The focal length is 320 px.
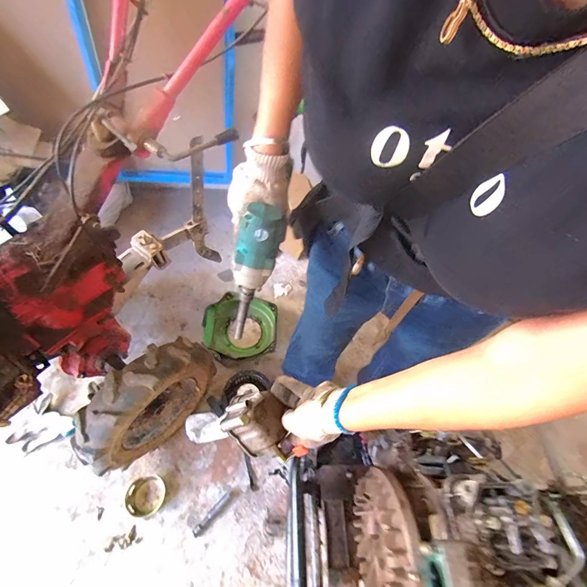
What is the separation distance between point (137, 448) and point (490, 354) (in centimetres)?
90.8

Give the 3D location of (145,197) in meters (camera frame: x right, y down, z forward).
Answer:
(-0.716, -0.466, 1.541)

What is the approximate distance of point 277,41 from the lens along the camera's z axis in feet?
1.197

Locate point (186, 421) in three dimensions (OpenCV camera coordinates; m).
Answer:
(-0.346, 0.410, 1.023)

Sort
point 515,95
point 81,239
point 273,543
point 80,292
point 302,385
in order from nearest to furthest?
point 515,95, point 302,385, point 81,239, point 80,292, point 273,543

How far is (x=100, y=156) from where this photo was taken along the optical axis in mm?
645

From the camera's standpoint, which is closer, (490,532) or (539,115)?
(539,115)

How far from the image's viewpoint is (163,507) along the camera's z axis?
0.894 metres

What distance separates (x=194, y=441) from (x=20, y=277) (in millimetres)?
664

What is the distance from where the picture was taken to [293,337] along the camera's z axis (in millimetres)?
833

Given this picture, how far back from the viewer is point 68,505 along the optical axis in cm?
88.2

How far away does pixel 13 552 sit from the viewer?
32.77 inches

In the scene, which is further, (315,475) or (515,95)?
(315,475)

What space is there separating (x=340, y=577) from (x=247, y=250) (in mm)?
637

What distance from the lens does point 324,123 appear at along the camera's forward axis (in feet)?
0.743

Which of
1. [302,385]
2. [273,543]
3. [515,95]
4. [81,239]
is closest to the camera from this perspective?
[515,95]

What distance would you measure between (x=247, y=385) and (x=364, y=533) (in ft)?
1.983

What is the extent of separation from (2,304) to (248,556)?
86.0cm

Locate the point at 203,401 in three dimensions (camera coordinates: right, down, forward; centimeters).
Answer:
(-30.2, 36.0, 106.3)

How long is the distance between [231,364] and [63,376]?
554 millimetres

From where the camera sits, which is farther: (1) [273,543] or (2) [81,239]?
(1) [273,543]

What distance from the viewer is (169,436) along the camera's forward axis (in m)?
0.987

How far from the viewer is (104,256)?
0.714 m
